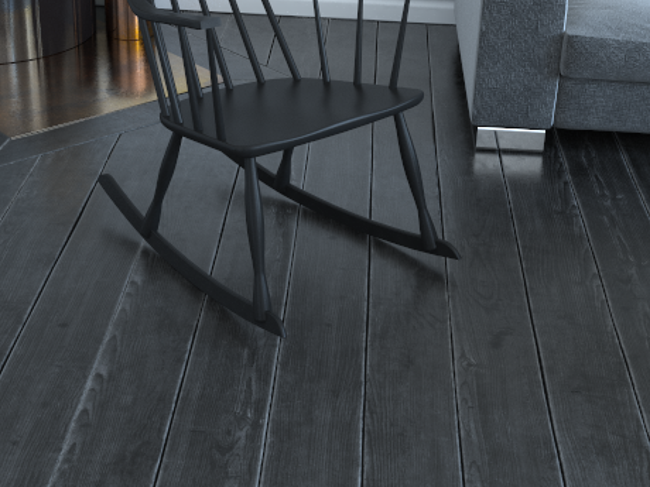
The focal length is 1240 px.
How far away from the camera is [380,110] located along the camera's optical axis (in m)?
2.57

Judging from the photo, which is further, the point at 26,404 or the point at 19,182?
the point at 19,182

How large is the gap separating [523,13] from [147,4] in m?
1.09

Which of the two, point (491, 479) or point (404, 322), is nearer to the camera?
point (491, 479)

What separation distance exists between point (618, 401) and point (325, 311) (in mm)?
635

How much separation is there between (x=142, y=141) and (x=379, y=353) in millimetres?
1184

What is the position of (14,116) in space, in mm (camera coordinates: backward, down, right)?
(-3490, -355, -863)

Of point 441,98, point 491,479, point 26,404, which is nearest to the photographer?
point 491,479

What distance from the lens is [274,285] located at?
2707mm

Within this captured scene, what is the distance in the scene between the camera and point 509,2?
3185mm

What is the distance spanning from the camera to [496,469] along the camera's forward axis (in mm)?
2167

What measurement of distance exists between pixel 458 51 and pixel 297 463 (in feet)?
7.47

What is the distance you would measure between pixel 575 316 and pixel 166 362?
87 cm

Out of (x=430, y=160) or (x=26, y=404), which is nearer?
(x=26, y=404)

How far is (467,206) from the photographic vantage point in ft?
10.1

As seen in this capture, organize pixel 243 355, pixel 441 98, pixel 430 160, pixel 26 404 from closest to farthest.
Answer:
pixel 26 404
pixel 243 355
pixel 430 160
pixel 441 98

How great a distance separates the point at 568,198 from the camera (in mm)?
3150

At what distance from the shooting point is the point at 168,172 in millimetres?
2725

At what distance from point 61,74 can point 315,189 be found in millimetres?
1087

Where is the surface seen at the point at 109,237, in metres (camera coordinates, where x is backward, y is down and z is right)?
(-2.88, -0.01, -0.49)

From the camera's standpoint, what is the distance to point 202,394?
7.67 ft

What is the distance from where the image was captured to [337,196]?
10.2 ft

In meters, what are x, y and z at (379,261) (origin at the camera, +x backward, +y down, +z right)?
(-2.82, 0.04, 0.12)
